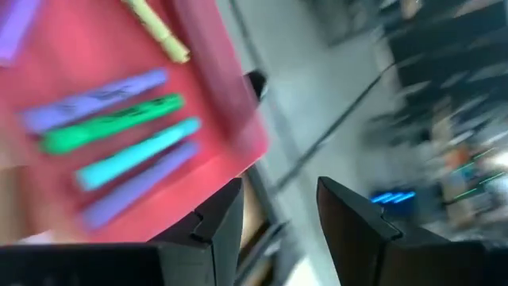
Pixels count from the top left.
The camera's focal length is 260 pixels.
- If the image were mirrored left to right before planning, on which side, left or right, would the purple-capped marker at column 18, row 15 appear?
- right
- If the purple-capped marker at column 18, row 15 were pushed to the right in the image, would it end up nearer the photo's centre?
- yes
